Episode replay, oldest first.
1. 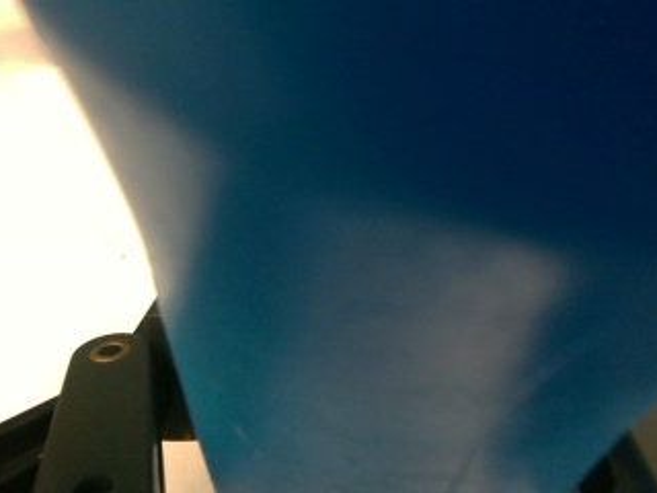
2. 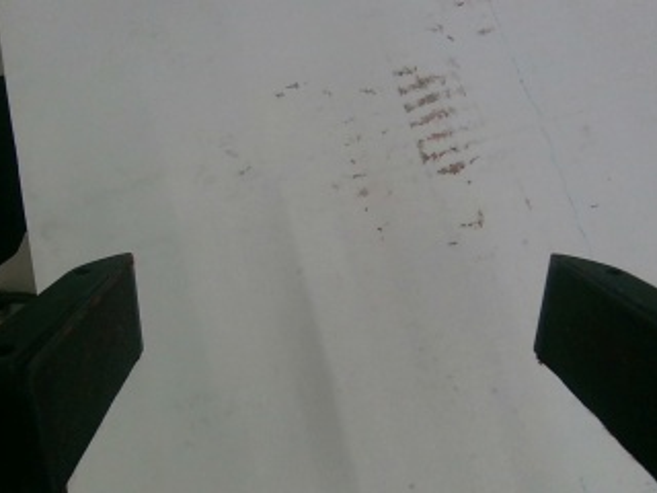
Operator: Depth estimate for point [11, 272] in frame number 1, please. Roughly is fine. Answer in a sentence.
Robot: Its depth is about 19 centimetres.
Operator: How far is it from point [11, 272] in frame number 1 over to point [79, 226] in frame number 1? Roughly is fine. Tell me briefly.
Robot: Somewhere around 4 centimetres.
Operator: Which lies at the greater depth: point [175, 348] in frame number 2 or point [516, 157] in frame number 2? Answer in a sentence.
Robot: Point [516, 157] in frame number 2 is deeper.
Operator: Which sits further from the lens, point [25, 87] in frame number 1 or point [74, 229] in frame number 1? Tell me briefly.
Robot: Point [25, 87] in frame number 1, I'd say.
